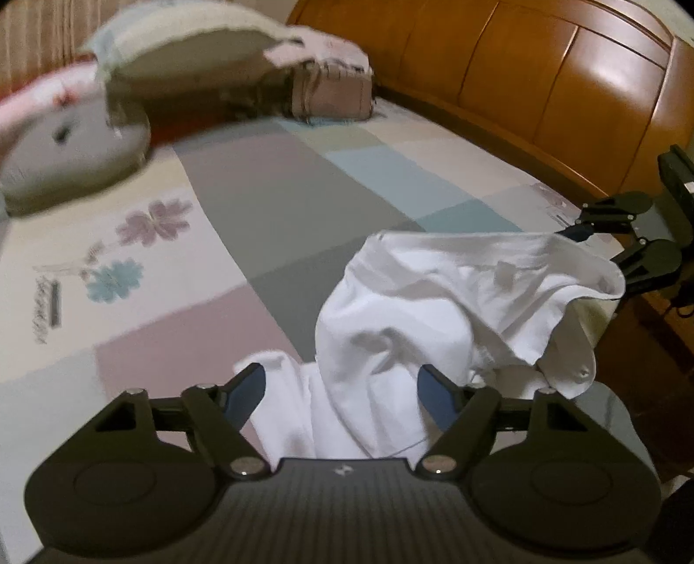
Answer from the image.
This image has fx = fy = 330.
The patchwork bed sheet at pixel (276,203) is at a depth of 42 cm.
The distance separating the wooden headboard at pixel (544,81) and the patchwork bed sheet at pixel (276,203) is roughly 74 cm.
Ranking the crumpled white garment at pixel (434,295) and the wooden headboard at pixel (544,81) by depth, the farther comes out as the wooden headboard.
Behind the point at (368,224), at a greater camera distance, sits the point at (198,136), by 16 cm.
